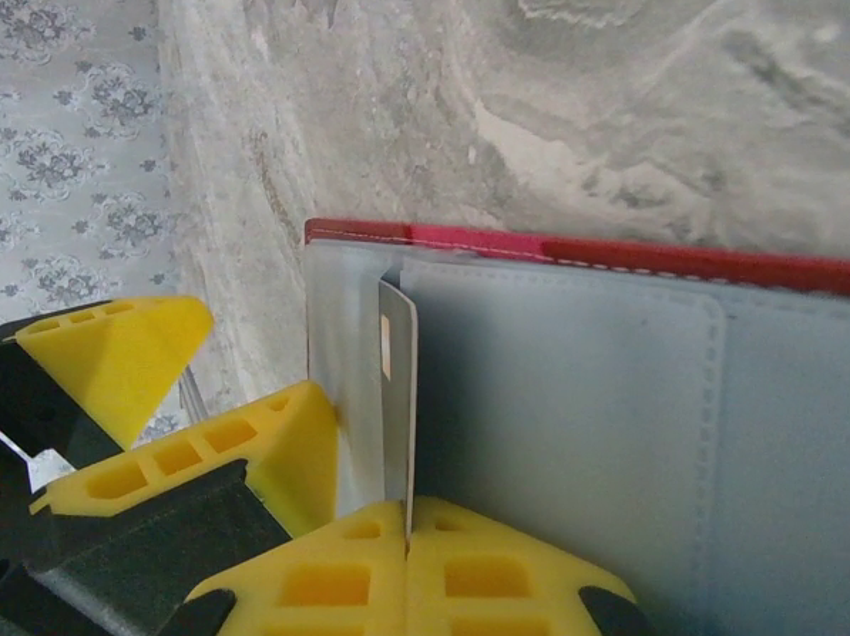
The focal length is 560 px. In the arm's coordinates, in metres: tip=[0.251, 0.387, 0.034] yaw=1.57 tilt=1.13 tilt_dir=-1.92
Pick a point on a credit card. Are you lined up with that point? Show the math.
Credit card: at (396, 401)
Spot straight below the gripper: (462, 512)
Offset right in the picture: about -0.014 m
Offset up in the picture: about 0.018 m
Picture right, in the arm's axes = (cos(yaw), sin(yaw)) = (cos(1.57), sin(1.57)) = (0.001, 1.000)
Picture up, in the arm's axes = (-sin(yaw), cos(yaw)) = (-1.000, 0.001)
Move = offset right * picture right + offset up * picture up = -0.014 * (0.001, 1.000) + 0.018 * (-1.000, 0.001) = (-0.018, -0.014) m
New position = tip + move = (0.251, 0.387) + (-0.018, -0.014) = (0.233, 0.373) m
Length of the move = sqrt((-0.018)^2 + (-0.014)^2) = 0.023 m
Lined up (within 0.02 m)? 0.023 >= 0.02, so no
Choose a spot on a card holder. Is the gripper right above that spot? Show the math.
Card holder: at (584, 252)
Spot straight below the gripper: (462, 512)
Offset right in the picture: about 0.024 m
Offset up in the picture: about 0.046 m
Picture right, in the arm's axes = (cos(yaw), sin(yaw)) = (cos(1.57), sin(1.57)) = (0.001, 1.000)
Picture up, in the arm's axes = (-sin(yaw), cos(yaw)) = (-1.000, 0.001)
Move = offset right * picture right + offset up * picture up = 0.024 * (0.001, 1.000) + 0.046 * (-1.000, 0.001) = (-0.046, 0.024) m
New position = tip + move = (0.251, 0.387) + (-0.046, 0.024) = (0.205, 0.411) m
Length of the move = sqrt((-0.046)^2 + 0.024^2) = 0.052 m
Lined up (within 0.02 m)? 0.052 >= 0.02, so no
